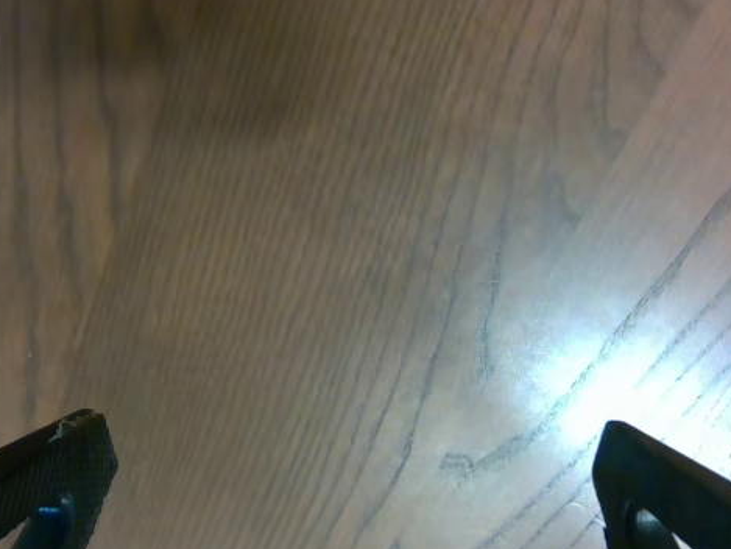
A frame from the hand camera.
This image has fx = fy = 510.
The spot at x=49, y=384 or the spot at x=312, y=70: which one is nearer the camera?
Answer: the spot at x=312, y=70
